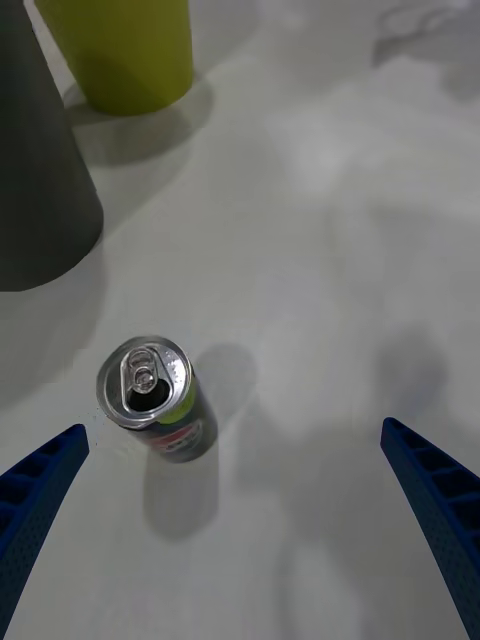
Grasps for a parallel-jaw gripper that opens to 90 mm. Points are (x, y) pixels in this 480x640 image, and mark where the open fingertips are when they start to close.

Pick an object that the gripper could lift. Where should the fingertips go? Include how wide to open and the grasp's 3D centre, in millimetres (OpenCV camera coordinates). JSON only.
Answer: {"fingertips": [[107, 440], [205, 358]], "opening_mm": 75, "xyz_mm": [-49, 46, 237]}

